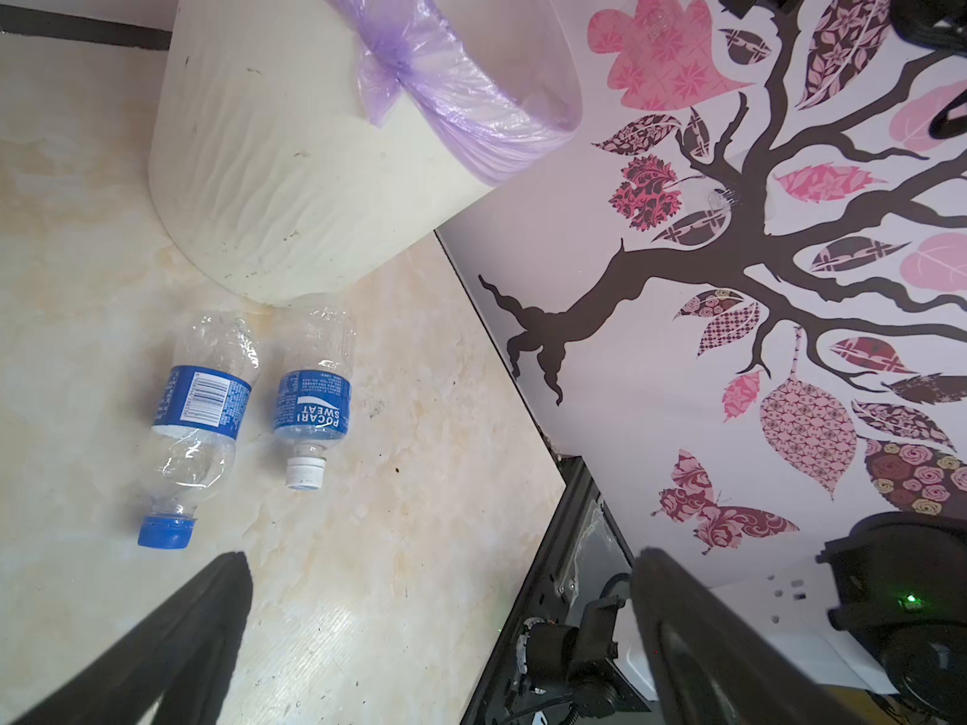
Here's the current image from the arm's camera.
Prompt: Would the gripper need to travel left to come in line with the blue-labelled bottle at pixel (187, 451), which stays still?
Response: yes

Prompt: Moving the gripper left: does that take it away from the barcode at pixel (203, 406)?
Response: no

